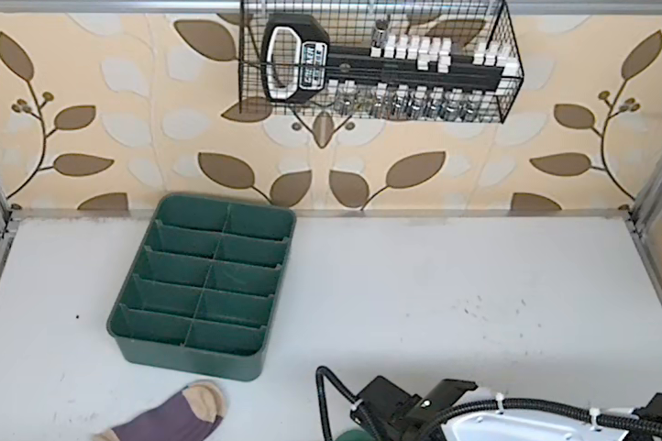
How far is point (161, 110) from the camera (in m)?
1.09
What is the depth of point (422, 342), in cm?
105.9
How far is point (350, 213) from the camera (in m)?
1.26
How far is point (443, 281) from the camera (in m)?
1.15
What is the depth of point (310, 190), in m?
1.23
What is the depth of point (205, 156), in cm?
117.4
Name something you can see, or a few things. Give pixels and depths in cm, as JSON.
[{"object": "green divided plastic tray", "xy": [201, 288], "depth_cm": 103.8}, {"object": "black socket set holder", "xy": [395, 74], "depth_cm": 84.7}]
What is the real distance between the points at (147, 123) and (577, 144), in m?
0.72
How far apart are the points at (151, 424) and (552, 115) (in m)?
0.80
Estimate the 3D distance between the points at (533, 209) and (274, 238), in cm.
50.2
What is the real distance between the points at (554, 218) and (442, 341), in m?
0.37
